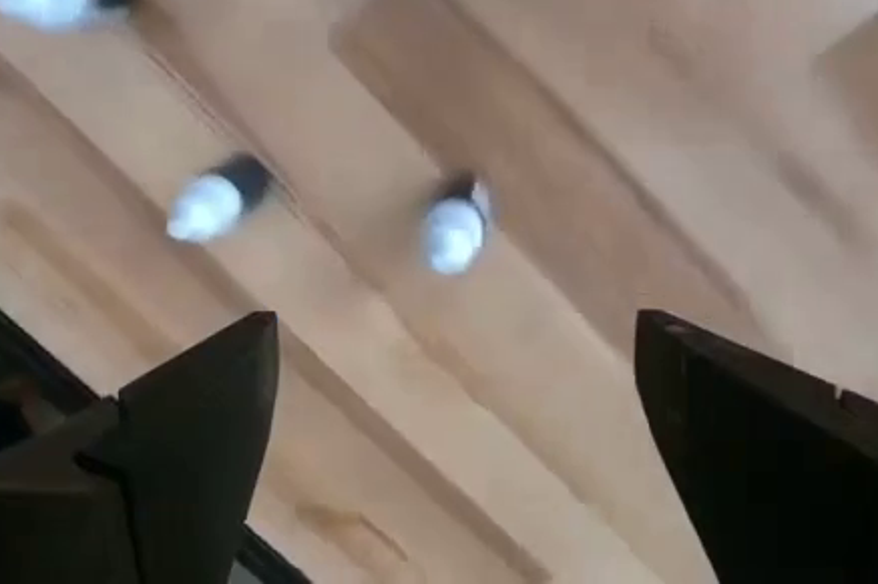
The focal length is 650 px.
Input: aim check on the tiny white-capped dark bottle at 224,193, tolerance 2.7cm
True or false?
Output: False
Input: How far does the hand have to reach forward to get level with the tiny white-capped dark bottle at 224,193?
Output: Roughly 8.6cm
